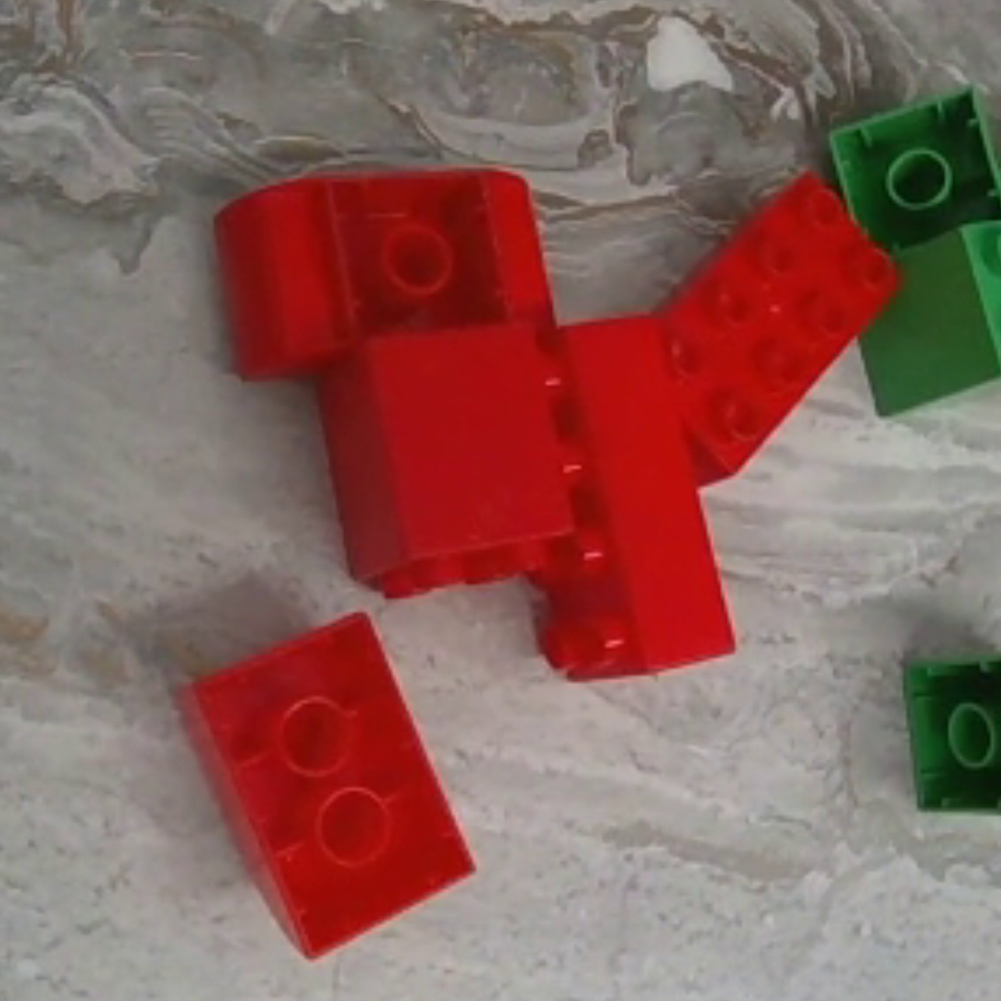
<question>Suppose a robot must pull the red lego at (309,740), not push it, so it lines up with the image centre. Which side of the red lego at (309,740) should the gripper hold, left or right?</question>
<answer>right</answer>
<question>I want a half-size crop that includes the red lego at (309,740). Which half do I discard, right or left?</question>
<answer>right</answer>
